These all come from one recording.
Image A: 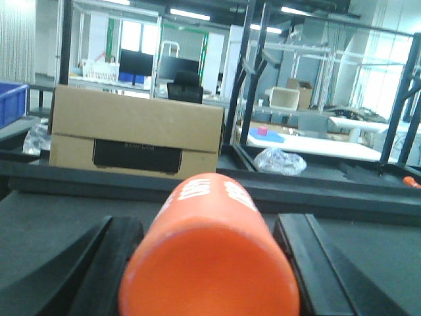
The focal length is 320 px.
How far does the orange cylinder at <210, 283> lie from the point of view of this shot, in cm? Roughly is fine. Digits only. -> 8
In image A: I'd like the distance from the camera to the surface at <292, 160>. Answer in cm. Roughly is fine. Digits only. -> 165
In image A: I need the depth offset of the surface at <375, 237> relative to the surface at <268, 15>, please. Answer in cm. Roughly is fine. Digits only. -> -87
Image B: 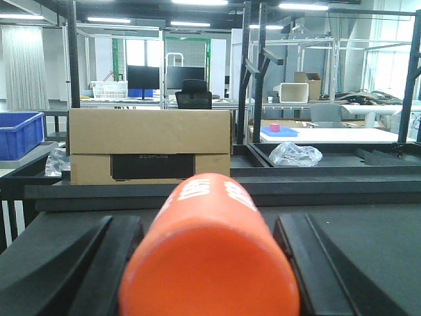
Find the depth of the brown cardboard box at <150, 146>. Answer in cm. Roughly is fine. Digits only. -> 91
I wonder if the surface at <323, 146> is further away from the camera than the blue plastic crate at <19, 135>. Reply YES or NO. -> YES
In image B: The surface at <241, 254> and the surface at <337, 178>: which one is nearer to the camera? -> surface at <241, 254>
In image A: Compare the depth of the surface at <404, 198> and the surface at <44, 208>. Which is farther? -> surface at <404, 198>
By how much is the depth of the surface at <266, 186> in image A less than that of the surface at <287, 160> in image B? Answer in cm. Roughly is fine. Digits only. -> 52
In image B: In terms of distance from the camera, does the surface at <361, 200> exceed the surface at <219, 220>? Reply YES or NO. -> YES
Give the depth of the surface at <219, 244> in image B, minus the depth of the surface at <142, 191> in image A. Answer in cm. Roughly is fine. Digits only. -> -82
